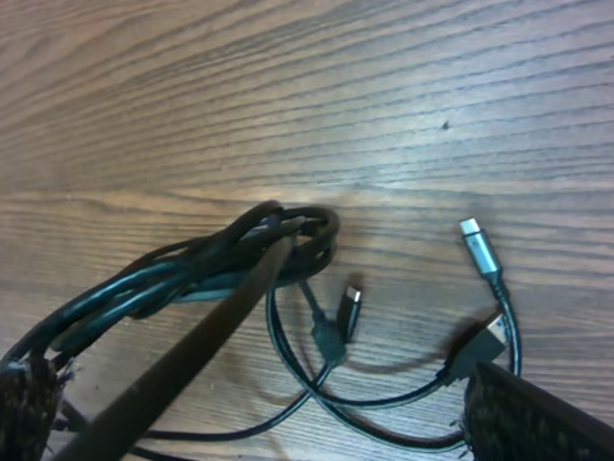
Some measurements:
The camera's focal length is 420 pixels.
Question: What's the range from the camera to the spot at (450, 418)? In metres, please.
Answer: 0.237

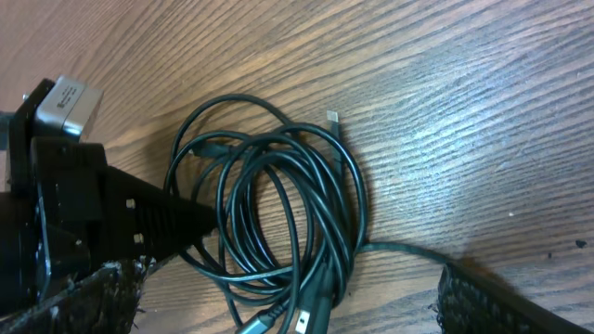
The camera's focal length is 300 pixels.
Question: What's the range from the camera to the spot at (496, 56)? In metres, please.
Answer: 0.143

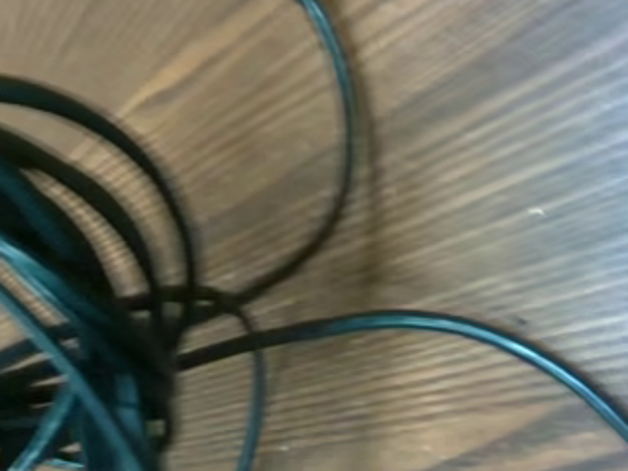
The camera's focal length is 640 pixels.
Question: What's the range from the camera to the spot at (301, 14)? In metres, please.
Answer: 0.222

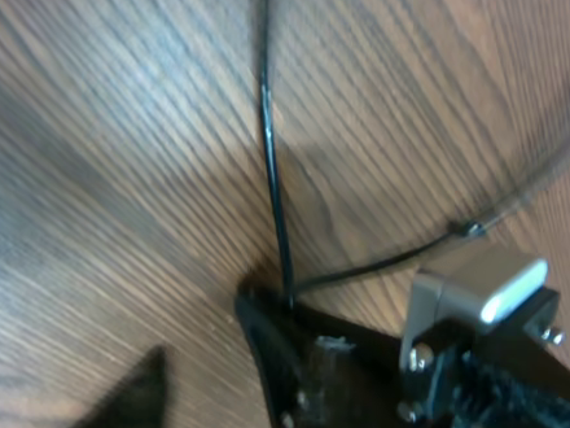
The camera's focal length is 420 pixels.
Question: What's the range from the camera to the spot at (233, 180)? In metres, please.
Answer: 0.190

